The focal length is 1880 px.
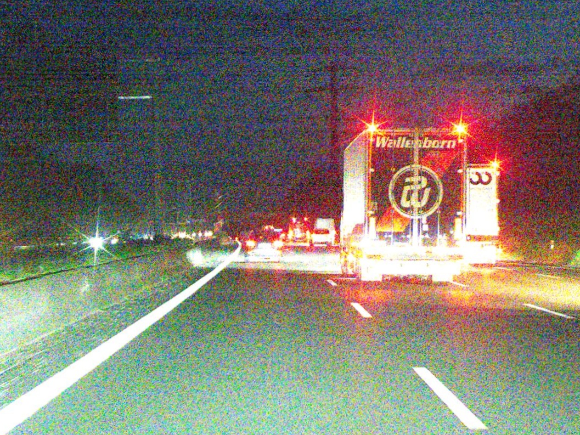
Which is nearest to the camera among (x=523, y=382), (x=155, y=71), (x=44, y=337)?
(x=523, y=382)

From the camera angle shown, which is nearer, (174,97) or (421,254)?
(421,254)

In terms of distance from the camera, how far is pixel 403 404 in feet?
54.8

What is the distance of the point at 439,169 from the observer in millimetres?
45879

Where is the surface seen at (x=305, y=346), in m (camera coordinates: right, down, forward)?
(0.20, 1.68, 24.63)

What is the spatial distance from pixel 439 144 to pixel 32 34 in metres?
36.8

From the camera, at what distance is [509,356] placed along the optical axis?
75.6 ft

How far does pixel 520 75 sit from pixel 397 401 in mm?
29442

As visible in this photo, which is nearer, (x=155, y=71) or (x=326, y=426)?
(x=326, y=426)

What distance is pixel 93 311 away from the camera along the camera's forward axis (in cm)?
3067

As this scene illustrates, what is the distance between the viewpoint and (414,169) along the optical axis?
45.8m

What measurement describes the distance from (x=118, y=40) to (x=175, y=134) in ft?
15.9

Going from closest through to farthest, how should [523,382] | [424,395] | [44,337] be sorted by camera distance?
[424,395] → [523,382] → [44,337]

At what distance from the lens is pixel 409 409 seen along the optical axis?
16.0 meters

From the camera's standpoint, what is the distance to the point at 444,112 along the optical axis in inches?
1804

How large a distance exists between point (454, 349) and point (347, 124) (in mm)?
21974

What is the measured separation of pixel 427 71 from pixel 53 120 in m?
35.7

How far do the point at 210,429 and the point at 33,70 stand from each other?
65739 mm

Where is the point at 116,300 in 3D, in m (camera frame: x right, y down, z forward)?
(-3.23, 1.54, 34.85)

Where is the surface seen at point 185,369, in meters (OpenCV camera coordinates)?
(-1.15, 1.66, 20.56)

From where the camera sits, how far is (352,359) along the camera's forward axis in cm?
2220

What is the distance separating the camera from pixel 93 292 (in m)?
32.0
